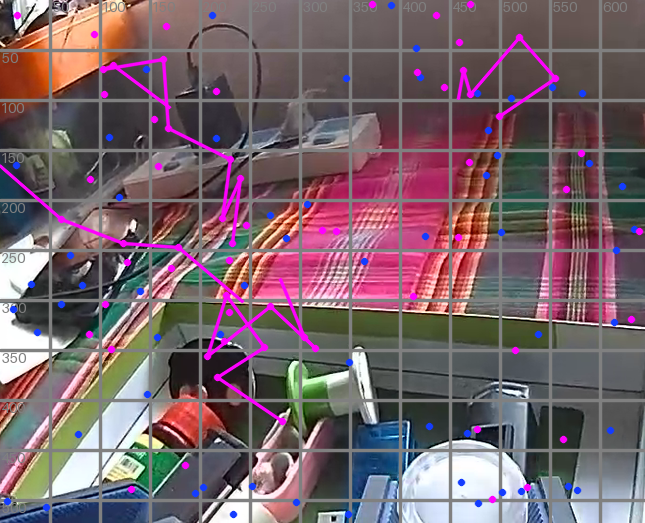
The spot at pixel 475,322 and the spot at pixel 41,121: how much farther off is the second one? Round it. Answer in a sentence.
The spot at pixel 41,121 is 39 cm farther back.
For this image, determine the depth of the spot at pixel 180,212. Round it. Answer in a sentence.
It's 52 cm away.
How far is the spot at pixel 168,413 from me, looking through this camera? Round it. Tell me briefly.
Estimated at 23 cm.
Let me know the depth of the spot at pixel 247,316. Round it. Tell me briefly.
Somewhere near 28 cm.
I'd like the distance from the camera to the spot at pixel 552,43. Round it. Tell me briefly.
48 cm or so.
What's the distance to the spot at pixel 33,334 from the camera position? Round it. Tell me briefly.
About 37 cm.
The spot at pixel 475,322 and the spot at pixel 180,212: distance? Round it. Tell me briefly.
36 cm or so.
